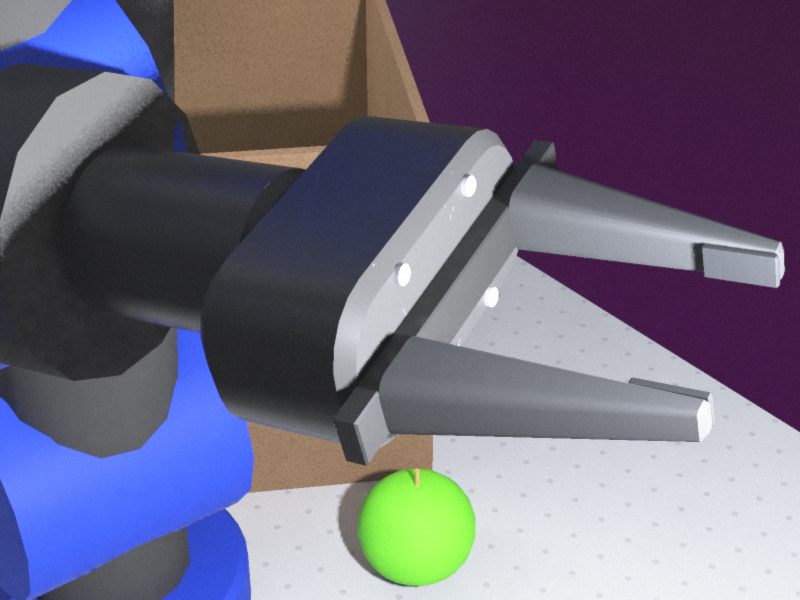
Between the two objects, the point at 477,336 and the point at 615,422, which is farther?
the point at 477,336

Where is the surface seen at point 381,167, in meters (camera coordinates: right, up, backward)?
(-0.004, 0.031, -0.335)

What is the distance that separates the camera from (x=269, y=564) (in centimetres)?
78.1

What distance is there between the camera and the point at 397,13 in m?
3.977

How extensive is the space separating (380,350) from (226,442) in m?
0.377

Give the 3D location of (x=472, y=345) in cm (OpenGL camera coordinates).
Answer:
(4.9, -3.1, -95.7)

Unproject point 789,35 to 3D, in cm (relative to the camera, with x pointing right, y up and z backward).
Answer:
(105.6, 71.7, -384.1)

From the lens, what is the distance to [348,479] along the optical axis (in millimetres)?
836

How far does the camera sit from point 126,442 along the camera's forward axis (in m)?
0.641

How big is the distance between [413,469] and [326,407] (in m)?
0.463

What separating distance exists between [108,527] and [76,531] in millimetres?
16

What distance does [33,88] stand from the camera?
1.187 feet

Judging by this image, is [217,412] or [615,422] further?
[217,412]

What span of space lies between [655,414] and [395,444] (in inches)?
21.73

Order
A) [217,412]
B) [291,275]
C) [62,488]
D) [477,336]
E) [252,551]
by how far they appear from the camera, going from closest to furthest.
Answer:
[291,275] → [62,488] → [217,412] → [252,551] → [477,336]

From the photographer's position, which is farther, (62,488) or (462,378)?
(62,488)

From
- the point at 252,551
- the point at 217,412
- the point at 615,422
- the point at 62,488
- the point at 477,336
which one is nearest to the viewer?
the point at 615,422

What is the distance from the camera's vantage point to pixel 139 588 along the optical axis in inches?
27.41

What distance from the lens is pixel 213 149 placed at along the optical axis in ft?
3.242

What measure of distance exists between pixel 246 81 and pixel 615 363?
12.33 inches

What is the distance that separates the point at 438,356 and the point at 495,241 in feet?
0.155

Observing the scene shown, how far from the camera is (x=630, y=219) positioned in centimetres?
32.7

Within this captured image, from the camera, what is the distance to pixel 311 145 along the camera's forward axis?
0.997 meters
